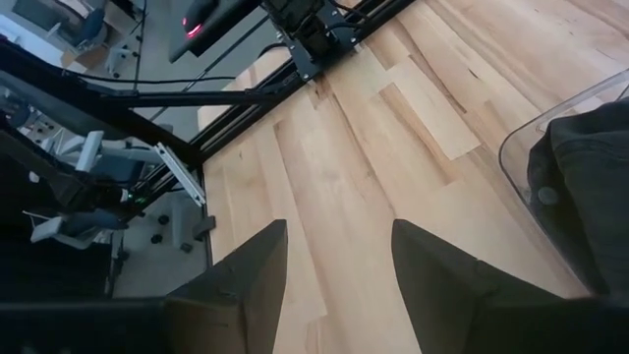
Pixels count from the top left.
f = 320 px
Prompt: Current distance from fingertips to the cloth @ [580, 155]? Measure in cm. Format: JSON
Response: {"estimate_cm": 23.3}

